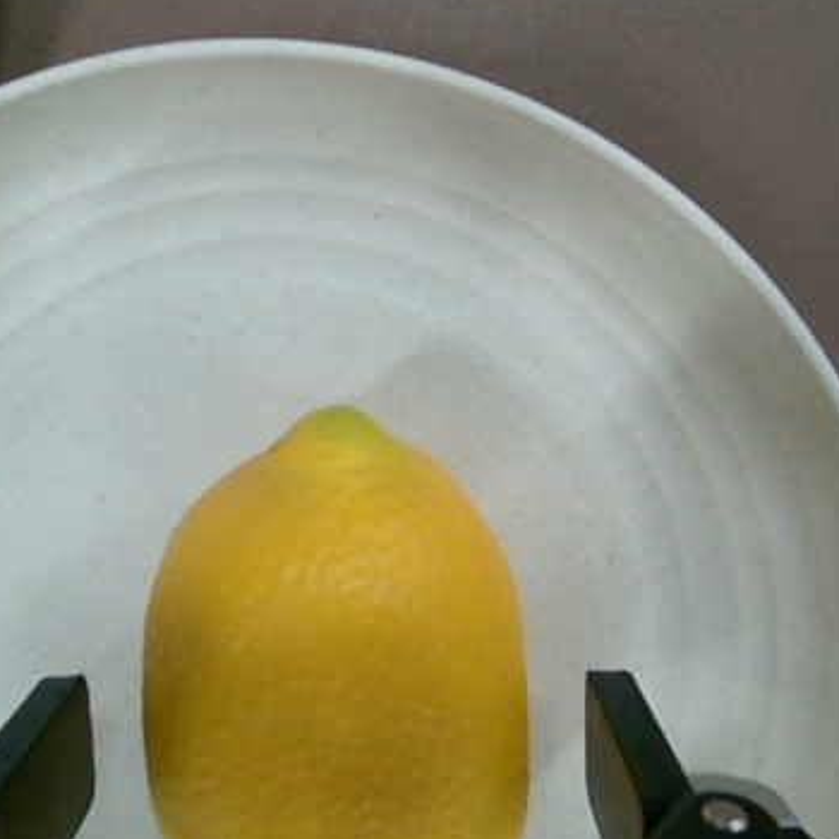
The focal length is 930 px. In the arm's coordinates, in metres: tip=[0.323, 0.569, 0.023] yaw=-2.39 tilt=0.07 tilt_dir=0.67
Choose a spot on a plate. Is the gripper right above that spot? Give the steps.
Plate: at (636, 334)
Spot straight below the gripper: (338, 696)
Error right in the picture ~ 0.052 m
Error up in the picture ~ 0.063 m
Picture right, in the arm's axes = (cos(yaw), sin(yaw)) = (cos(-2.39), sin(-2.39)) = (-0.731, -0.683)
Picture up, in the arm's axes = (-sin(yaw), cos(yaw)) = (0.683, -0.731)
Move = error right * picture right + error up * picture up = 0.052 * (-0.731, -0.683) + 0.063 * (0.683, -0.731) = (0.005, -0.082) m
Target = tip + move = (0.323, 0.569) + (0.005, -0.082) = (0.328, 0.487) m
Length of the move = sqrt(0.005**2 + (-0.082)**2) = 0.082 m
Lined up (within 0.02 m)? 0.082 >= 0.02, so no
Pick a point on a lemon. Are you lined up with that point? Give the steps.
Lemon: at (336, 679)
Spot straight below the gripper: (338, 696)
Error right in the picture ~ 0.005 m
Error up in the picture ~ 0.019 m
Picture right, in the arm's axes = (cos(yaw), sin(yaw)) = (cos(-2.39), sin(-2.39)) = (-0.731, -0.683)
Picture up, in the arm's axes = (-sin(yaw), cos(yaw)) = (0.683, -0.731)
Move = error right * picture right + error up * picture up = 0.005 * (-0.731, -0.683) + 0.019 * (0.683, -0.731) = (0.009, -0.017) m
Target = tip + move = (0.323, 0.569) + (0.009, -0.017) = (0.332, 0.552) m
Length of the move = sqrt(0.009**2 + (-0.017)**2) = 0.019 m
Lined up (within 0.02 m)? 0.019 < 0.02, so yes
